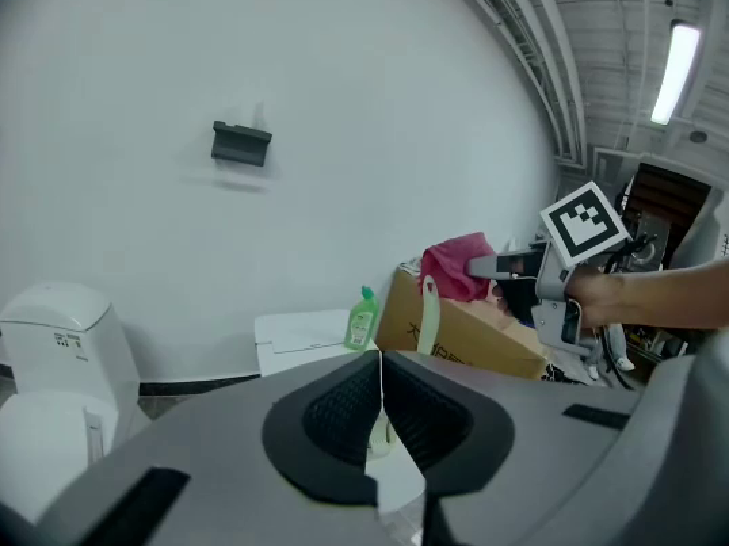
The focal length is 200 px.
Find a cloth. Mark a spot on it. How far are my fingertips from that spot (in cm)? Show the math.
Where the fingertips would meet: at (394, 347), depth ~ 11.0 cm
Cloth: at (458, 263), depth ~ 27.6 cm
Forward = object depth - fingertip depth = 27.6 - 11.0 = 16.6 cm
Right of the fingertips ~ 10.2 cm
Down from the fingertips ~ -4.0 cm
Straight-line distance = sqrt(forward**2 + right**2 + down**2) = sqrt(16.6**2 + 10.2**2 + (-4.0)**2) = 19.9 cm
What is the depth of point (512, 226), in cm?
184.1
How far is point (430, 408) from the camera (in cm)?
6.9
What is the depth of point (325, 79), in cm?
55.3
